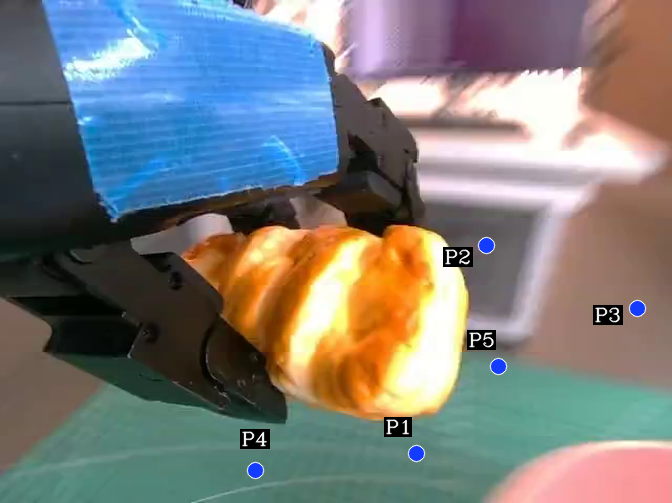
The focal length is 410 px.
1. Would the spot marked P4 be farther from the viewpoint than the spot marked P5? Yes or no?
No
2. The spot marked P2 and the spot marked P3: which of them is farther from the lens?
spot marked P3
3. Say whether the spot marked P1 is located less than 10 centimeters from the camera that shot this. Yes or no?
No
